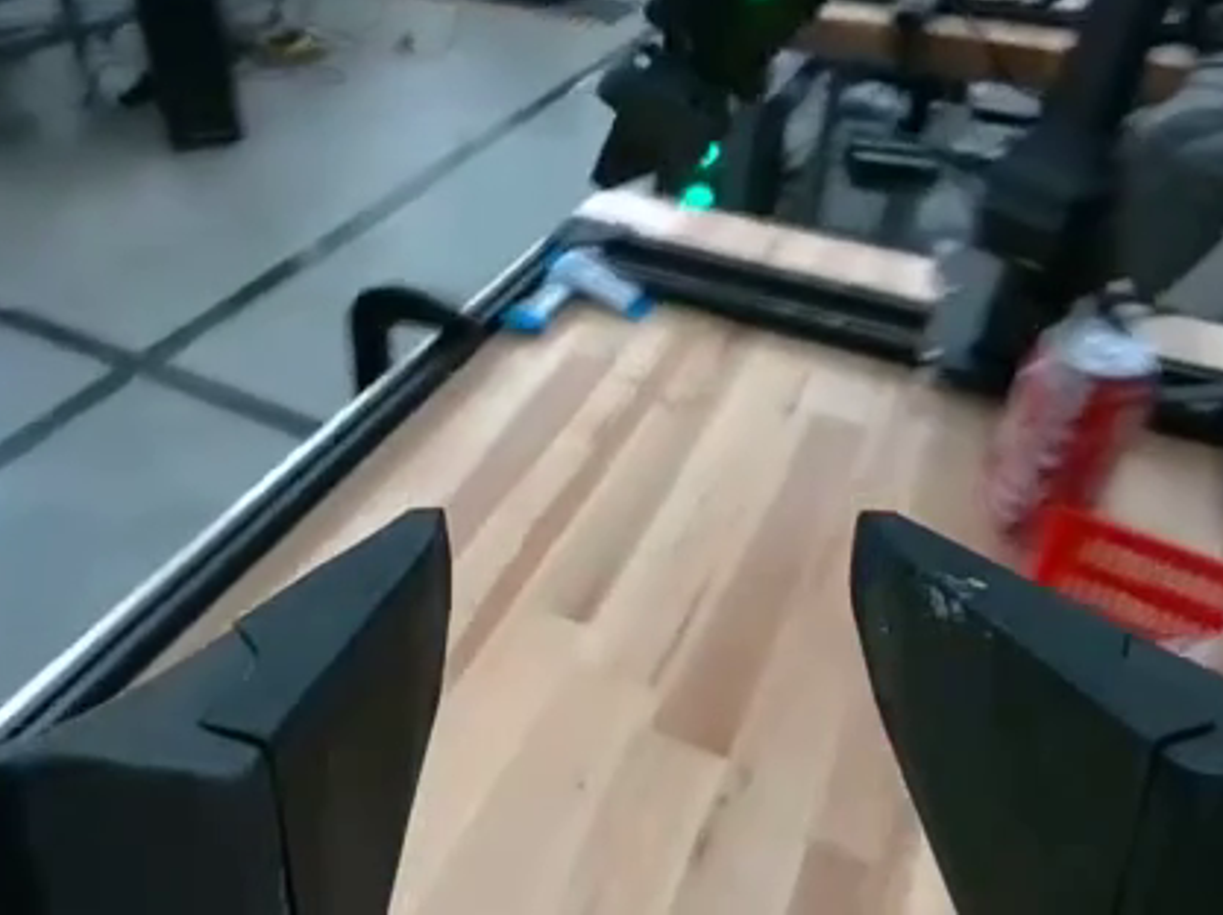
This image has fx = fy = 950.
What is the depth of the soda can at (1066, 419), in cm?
53.2
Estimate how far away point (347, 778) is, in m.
0.071
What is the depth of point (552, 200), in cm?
304.2
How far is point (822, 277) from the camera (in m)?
0.778
